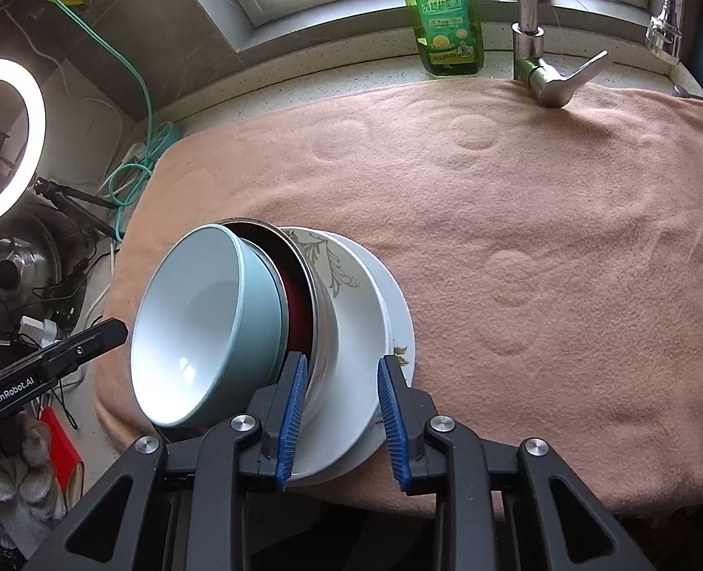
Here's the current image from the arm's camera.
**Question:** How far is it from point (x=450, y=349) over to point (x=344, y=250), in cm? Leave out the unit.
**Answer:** 10.1

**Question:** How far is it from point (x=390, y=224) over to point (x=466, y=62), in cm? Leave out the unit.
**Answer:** 27.7

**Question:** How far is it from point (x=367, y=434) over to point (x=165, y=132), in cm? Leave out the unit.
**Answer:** 64.0

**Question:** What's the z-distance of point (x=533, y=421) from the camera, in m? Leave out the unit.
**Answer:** 0.181

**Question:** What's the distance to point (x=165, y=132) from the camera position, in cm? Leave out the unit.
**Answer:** 50.8

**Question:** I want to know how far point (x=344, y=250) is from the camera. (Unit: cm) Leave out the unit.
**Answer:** 20.6

